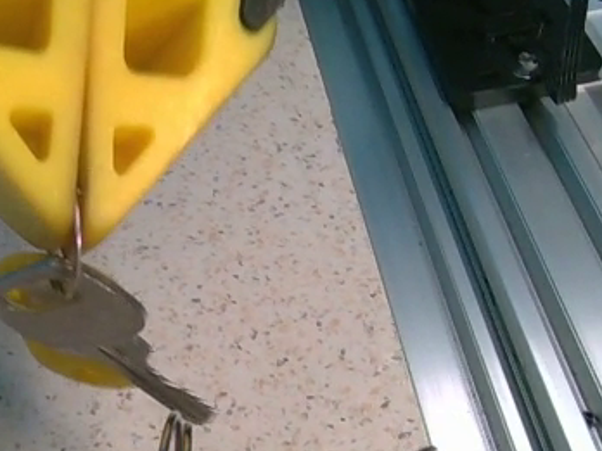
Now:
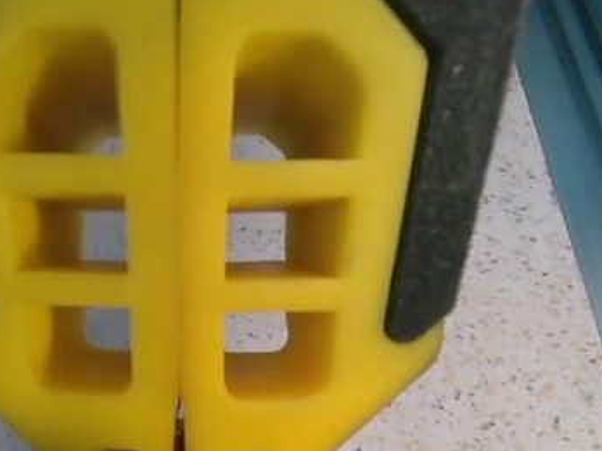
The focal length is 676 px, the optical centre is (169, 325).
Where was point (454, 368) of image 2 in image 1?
[250, 309]
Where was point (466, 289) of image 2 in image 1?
[261, 233]
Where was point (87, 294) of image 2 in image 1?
moved
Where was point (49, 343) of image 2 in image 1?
moved
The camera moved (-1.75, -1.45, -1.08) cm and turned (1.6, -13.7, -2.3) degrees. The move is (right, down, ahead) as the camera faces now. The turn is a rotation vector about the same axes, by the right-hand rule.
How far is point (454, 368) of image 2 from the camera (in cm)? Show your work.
Same point in image 1: (250, 309)
Lens distortion: small
Without the rotation = (250, 309) rotated by (-1.6, 13.7, 2.3) degrees = (422, 334)
Shift in y = 334 - 368 = -34 px
Pixels from centre = 334 - 325 = 9 px
Depth = (focal length * move down - pixels from centre * move ahead) / shift = (676 * (-1.45) - 9 * (-1.08)) / (-34) = (-980.2 - (-9.72)) / (-34) = -970.48 / (-34) = 28.5 cm
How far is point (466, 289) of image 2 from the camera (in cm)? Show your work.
Same point in image 1: (261, 233)
Lens distortion: small
Without the rotation = (261, 233) rotated by (-1.6, 13.7, 2.3) degrees = (438, 254)
Shift in y = 254 - 289 = -35 px
Pixels from centre = 254 - 325 = -71 px
Depth = (focal length * move down - pixels from centre * move ahead) / shift = (676 * (-1.45) - (-71) * (-1.08)) / (-35) = (-980.2 - 76.68) / (-35) = -1056.88 / (-35) = 30.2 cm
